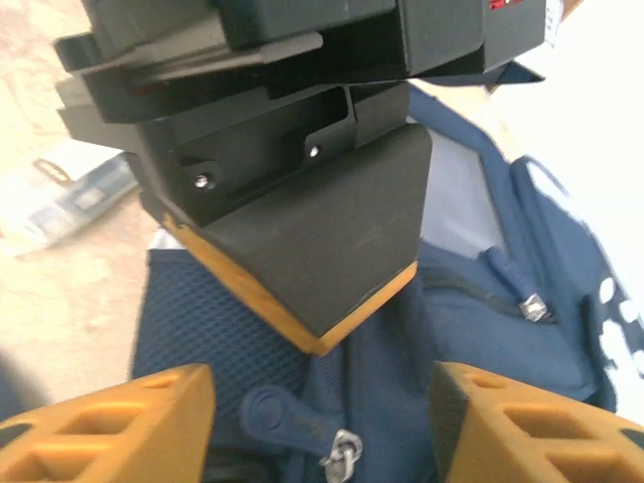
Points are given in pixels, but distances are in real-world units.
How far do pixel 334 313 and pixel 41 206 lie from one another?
20.4cm

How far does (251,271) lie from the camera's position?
0.234ft

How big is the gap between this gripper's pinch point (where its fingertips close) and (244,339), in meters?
0.046

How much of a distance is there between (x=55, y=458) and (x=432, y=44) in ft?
0.269

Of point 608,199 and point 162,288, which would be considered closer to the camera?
point 162,288

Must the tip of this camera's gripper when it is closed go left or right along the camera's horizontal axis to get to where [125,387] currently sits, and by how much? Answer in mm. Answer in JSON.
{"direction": "left", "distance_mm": 39}

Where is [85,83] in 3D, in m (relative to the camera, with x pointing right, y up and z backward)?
(-0.043, 0.028, -0.071)

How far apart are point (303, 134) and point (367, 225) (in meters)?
0.024

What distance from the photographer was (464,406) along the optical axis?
0.075 meters

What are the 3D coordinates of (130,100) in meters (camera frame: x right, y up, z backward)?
(-0.034, 0.025, -0.071)

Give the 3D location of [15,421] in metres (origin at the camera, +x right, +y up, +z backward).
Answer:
(-0.051, -0.030, -0.066)

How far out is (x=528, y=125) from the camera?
624 millimetres

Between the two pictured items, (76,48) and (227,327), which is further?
(227,327)

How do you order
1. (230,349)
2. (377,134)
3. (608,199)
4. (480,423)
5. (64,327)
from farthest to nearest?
(608,199) → (64,327) → (230,349) → (377,134) → (480,423)

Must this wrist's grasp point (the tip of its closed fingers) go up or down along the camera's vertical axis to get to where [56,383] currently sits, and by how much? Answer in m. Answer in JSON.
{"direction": "down", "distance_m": 0.032}

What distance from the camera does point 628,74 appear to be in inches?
20.03

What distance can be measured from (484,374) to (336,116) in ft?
0.207

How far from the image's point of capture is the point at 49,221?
214mm

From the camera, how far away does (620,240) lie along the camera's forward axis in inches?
20.90

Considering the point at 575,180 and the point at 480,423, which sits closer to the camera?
the point at 480,423

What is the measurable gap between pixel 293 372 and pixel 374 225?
0.065m

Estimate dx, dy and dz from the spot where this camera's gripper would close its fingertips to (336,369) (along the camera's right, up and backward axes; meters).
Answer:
(0.005, -0.009, -0.035)

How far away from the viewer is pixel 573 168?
575 mm

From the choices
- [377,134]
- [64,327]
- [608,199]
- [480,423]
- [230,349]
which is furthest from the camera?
[608,199]

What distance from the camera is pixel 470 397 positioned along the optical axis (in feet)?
0.241

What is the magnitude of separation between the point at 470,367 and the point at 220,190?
0.066 m

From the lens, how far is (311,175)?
8.0 cm
